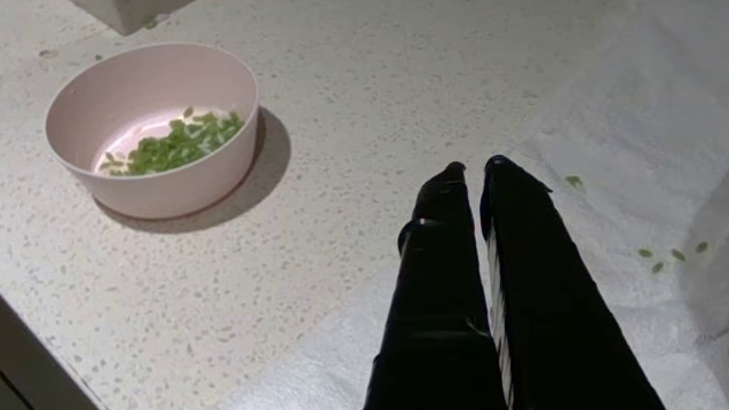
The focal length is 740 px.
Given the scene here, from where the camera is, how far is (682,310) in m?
0.351

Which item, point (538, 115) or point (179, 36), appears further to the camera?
point (179, 36)

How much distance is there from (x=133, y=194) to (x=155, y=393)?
0.356 ft

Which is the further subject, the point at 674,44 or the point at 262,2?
the point at 262,2

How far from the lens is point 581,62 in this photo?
0.500 m

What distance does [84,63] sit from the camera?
541 millimetres

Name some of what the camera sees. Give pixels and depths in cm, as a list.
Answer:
- white towel (666,77): 47.5 cm
- bowl (151,129): 48.1 cm

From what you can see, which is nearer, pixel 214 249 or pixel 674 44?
pixel 214 249

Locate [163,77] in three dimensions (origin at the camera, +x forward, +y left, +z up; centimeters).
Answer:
(47.7, 12.7, 8.0)

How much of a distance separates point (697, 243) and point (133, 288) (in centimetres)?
30.2

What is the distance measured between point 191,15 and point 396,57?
16.7 centimetres

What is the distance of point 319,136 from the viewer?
0.470 metres

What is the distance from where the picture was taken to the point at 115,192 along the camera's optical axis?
406 millimetres

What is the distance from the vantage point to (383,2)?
1.876 ft

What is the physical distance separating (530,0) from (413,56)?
0.375 ft

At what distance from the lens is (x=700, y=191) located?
40.6cm

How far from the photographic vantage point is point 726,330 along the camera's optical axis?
34.0 cm

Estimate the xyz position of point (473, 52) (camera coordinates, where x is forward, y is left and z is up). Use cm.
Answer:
(51.9, -7.7, 10.8)
